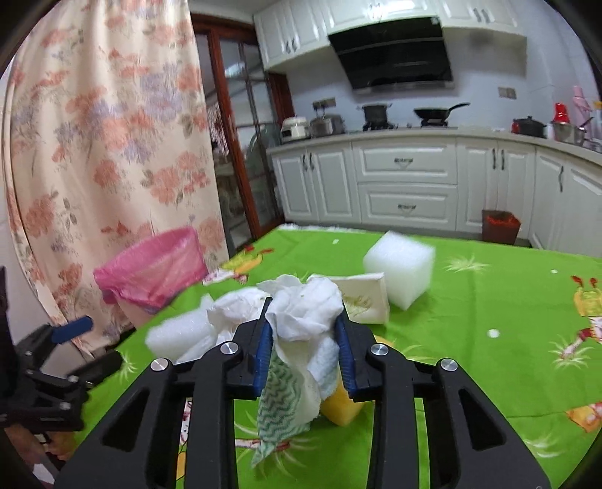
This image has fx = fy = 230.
Query: Please determine how far apart the white folded packet at 367,301 and the surface at 331,427 are. Tell me briefly.
Result: Approximately 12.1 centimetres.
Query: Is it the white foam block at 401,267 or the yellow sponge at 341,408 that's closer to the camera? Tell me briefly.
Result: The nearer one is the yellow sponge.
Query: What's the camera depth reading for the crumpled white paper towel at 305,309? Tell me briefly.
Result: Roughly 9.8 centimetres from the viewpoint.
Query: For the pink liner at 151,271 and the green cartoon-printed bench at 489,301, which is farther from the camera? Tell me briefly.
Result: It would be the pink liner.
Query: What's the depth to the white folded packet at 367,301? Tell me briefly.
Result: The camera is 21.3 centimetres from the white folded packet at 367,301.
Query: Report the depth value at the surface at 412,184. Tell me briefly.
Result: 140.3 centimetres.
Query: Assess if the surface at 320,152 is at a larger distance from the camera than the surface at 331,427. True or false?
Result: True.
Query: What's the camera's distance to the surface at 355,67? Tell me briefly.
Result: The depth is 144.5 centimetres.
